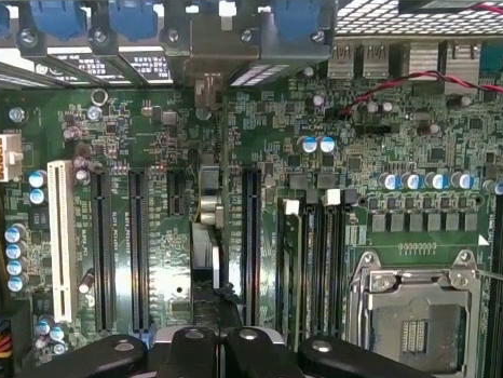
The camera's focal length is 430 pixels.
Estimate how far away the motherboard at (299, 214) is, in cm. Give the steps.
Physical size ≈ 27.4 cm
Endpoints: (7, 212), (495, 216)
Size in the image = √((495 - 7)² + (216 - 212)²) = 488 px
Distance from the camera = focal length × physical size / size in the image = 430 × 27.4 / 488 = 24.1 cm
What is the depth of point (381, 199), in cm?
23.6
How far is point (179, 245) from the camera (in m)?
0.236
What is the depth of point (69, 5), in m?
0.104
